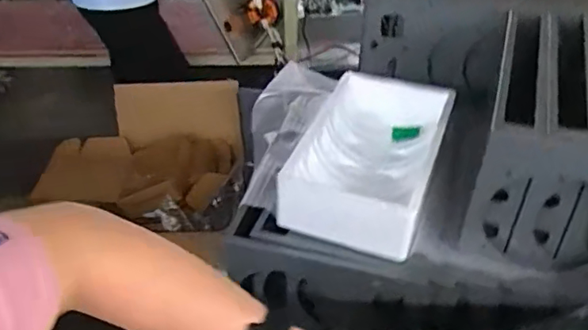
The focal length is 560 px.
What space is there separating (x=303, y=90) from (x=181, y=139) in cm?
69.8

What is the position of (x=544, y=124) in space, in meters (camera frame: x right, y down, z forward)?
(0.380, -0.061, 0.882)

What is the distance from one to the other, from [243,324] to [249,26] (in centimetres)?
191.0

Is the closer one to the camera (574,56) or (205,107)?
(574,56)

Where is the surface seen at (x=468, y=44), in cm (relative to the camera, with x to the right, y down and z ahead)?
(41.3, -28.4, 137.0)

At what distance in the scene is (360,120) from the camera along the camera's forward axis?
50.54 inches

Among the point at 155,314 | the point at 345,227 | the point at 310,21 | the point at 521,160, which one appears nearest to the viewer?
the point at 155,314

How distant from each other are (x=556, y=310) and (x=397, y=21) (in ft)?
2.444

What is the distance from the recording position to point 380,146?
128.8 cm

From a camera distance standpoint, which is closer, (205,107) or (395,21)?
(395,21)

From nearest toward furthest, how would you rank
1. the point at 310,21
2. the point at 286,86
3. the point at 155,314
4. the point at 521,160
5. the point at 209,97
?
the point at 155,314 → the point at 521,160 → the point at 286,86 → the point at 209,97 → the point at 310,21

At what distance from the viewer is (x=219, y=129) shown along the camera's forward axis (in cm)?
201.0

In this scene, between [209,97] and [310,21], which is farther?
[310,21]

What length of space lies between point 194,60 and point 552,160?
1567mm

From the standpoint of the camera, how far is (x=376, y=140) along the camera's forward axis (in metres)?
1.288

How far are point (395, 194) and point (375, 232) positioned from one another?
124mm

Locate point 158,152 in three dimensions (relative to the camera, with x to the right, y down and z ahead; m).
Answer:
(-0.497, -0.045, 2.023)

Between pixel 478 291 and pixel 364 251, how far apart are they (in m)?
0.209

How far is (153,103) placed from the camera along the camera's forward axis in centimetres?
195.0

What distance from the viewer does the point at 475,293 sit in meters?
1.009

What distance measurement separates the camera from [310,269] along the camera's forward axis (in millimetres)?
1076

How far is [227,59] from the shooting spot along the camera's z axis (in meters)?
2.149

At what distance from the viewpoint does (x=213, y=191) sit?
166.2 centimetres
